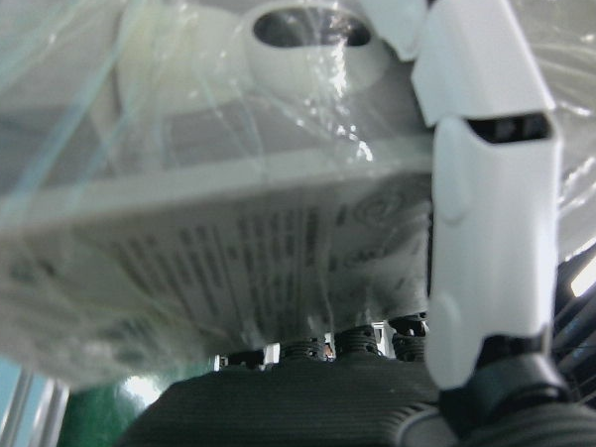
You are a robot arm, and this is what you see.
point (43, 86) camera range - 13.2cm
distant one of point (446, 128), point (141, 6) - point (141, 6)
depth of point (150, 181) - 11.6cm
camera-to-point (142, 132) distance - 12.5cm
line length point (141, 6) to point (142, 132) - 5.3cm
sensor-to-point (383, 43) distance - 14.1cm
